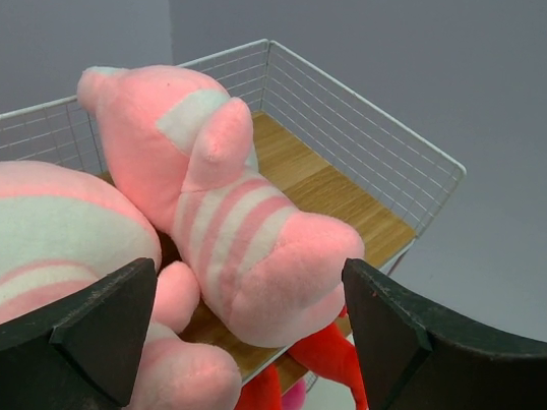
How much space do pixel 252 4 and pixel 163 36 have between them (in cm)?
14.3

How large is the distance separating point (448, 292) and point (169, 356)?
0.691 metres

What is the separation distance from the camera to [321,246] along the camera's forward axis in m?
0.171

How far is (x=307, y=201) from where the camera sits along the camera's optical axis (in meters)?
0.318

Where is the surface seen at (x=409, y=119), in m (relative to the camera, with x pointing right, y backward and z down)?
(0.181, -0.540, -0.114)

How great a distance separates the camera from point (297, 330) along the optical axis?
203mm

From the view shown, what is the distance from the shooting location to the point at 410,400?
83mm

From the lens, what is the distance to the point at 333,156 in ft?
1.161

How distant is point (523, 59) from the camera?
44.3 centimetres

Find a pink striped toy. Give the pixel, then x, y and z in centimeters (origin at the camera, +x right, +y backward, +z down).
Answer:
(231, 227), at (-2.0, -18.8, 1.1)

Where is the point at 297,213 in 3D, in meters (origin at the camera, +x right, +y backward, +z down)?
(0.011, -0.187, 0.004)

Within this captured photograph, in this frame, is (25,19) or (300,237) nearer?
(300,237)

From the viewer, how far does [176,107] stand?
0.200 metres

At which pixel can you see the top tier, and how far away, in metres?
(362, 106), 0.307 metres

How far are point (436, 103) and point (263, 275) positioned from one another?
42.6 cm

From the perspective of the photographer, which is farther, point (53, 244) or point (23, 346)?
point (53, 244)

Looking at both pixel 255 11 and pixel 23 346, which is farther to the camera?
pixel 255 11

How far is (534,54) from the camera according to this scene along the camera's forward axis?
1.433ft

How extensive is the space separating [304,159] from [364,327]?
0.243 meters
